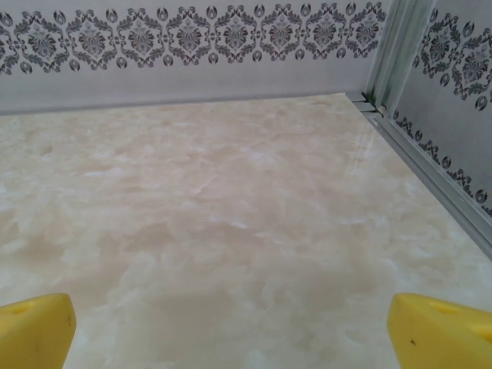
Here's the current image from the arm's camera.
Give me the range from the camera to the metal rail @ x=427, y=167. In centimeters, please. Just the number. 34.2
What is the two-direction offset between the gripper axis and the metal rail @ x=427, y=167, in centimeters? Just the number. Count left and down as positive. (-21.1, 5.7)
